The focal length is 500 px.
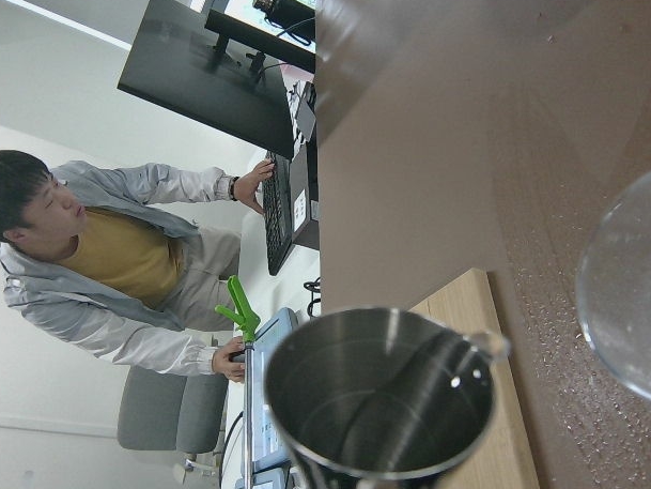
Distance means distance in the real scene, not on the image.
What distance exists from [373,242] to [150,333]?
96.6 centimetres

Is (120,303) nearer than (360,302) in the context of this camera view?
No

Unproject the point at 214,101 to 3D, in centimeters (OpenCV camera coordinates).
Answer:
(-19.7, -25.4, 88.0)

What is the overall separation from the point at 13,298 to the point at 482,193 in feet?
4.233

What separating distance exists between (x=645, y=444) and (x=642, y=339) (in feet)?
0.636

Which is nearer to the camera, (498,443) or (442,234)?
(498,443)

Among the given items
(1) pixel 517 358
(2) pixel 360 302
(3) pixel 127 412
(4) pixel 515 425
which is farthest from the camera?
(3) pixel 127 412

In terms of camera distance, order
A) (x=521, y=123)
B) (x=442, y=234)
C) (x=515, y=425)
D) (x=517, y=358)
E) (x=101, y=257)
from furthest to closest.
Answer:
(x=101, y=257), (x=442, y=234), (x=521, y=123), (x=517, y=358), (x=515, y=425)

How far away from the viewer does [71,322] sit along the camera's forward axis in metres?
1.328

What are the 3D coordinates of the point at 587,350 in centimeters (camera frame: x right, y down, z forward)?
(18.0, 7.3, 34.1)

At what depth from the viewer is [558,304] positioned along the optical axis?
37.0 centimetres

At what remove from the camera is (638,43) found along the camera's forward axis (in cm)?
36.6

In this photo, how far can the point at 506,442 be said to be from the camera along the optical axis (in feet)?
1.184

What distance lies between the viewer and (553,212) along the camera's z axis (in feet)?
1.302

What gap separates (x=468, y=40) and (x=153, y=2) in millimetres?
731

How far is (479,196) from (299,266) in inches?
25.15

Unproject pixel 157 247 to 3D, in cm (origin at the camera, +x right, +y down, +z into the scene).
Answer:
(-54.7, 1.0, 162.2)

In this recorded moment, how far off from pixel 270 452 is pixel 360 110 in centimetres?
62.9

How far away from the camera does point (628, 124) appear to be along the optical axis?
0.357m

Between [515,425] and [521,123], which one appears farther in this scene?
[521,123]

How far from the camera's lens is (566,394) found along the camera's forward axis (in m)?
0.346

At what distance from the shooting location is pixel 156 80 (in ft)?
2.697

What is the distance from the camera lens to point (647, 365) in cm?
14.2
